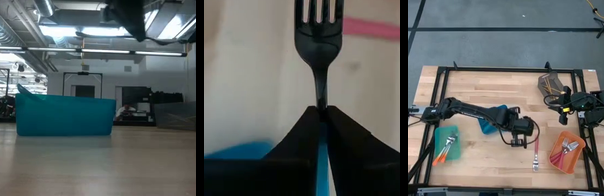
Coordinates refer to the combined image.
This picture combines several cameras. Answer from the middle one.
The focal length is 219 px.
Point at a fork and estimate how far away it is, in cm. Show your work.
Location: (318, 27)
Endpoints: (294, 30), (342, 32)
Apparent span = √((342 − 294)² + (32 − 30)²) = 48 px
True span ≈ 2.5 cm
Distance = focal length × true span ÷ apparent span = 219 × 2.5 ÷ 48 = 11.4 cm
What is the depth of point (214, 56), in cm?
29.2
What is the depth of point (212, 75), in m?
0.29
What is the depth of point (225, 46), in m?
0.29
